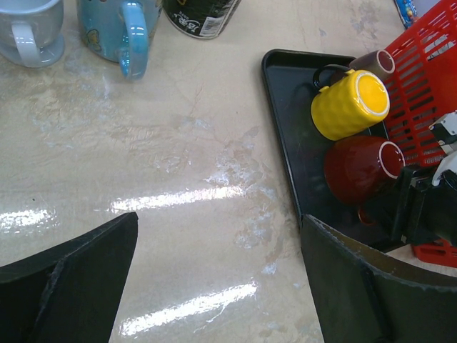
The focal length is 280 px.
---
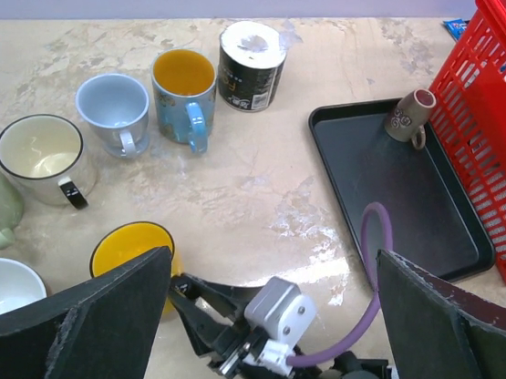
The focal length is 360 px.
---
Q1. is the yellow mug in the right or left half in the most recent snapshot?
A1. Left.

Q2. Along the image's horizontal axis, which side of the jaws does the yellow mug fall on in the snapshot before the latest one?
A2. Right.

